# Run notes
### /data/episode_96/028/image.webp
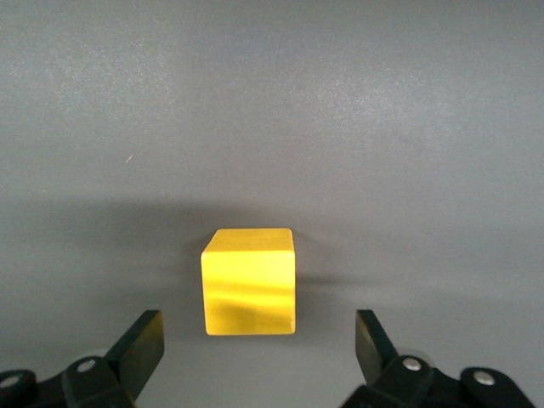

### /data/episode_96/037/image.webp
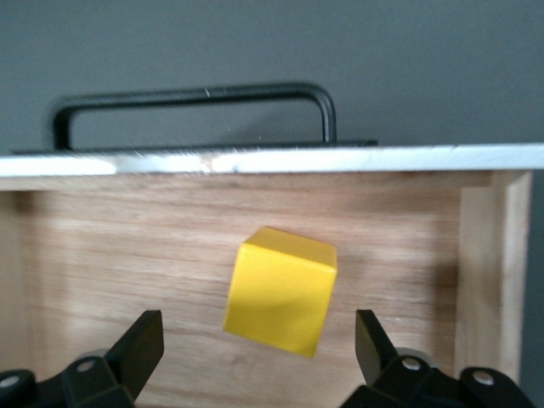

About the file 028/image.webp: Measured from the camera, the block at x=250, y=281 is 17.4 centimetres away.
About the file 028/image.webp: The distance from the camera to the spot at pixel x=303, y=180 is 21.7 centimetres.
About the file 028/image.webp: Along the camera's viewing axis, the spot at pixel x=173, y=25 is 20.1 centimetres out.
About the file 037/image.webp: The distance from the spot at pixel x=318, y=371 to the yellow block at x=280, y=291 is 9.6 centimetres.
